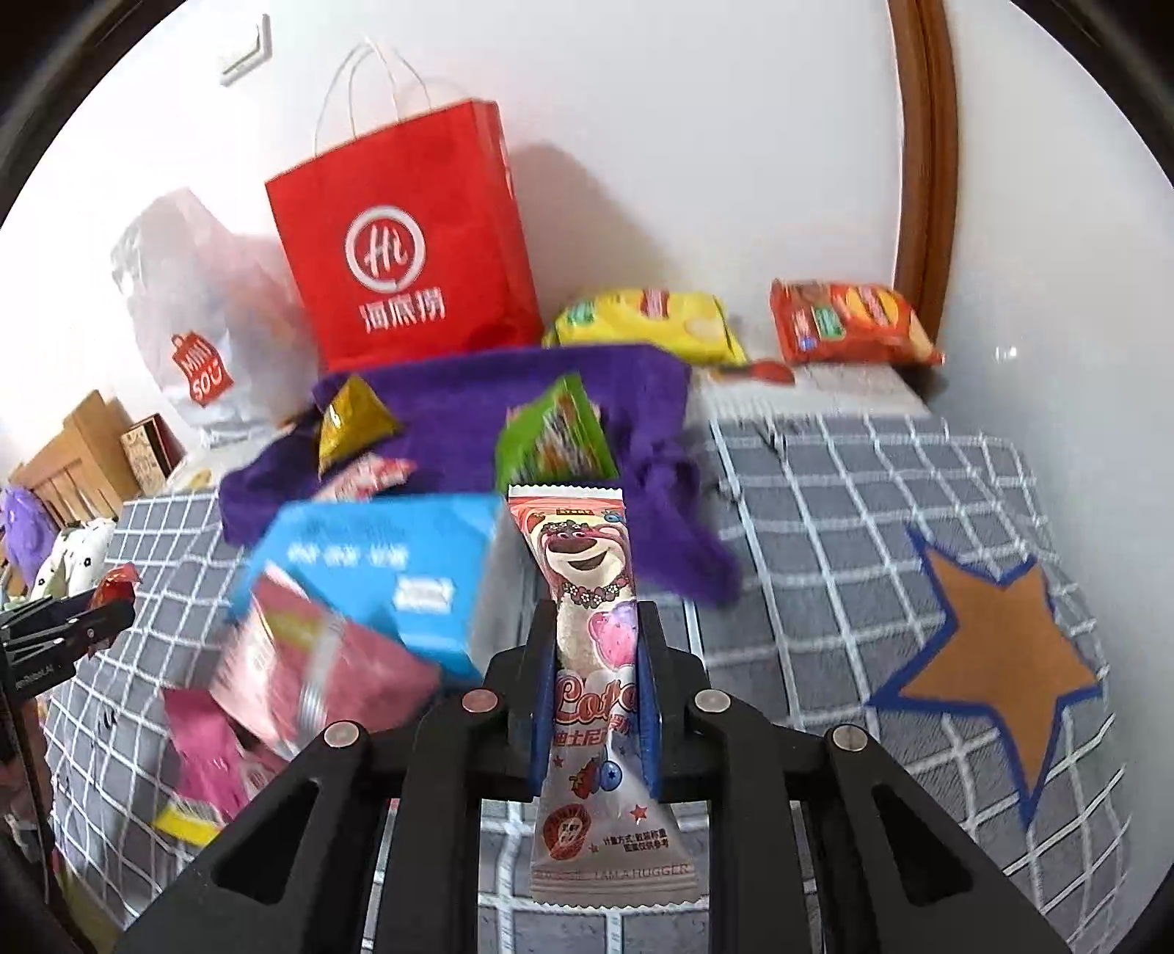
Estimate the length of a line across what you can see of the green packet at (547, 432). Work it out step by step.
Actual size ≈ 6.6 cm
Edge pixels: (498, 438), (602, 426)
Size in the image = sqrt((602 - 498)^2 + (438 - 426)^2) = 105 px
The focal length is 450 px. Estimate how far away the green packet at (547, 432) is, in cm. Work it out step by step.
Depth = focal length * actual size / size in the image = 450 * 6.6 / 105 = 28.3 cm
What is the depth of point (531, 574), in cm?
25.2
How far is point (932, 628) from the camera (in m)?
0.188
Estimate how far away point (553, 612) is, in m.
0.106
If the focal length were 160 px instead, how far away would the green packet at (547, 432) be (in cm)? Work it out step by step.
Depth = focal length * actual size / size in the image = 160 * 6.6 / 105 = 10.1 cm
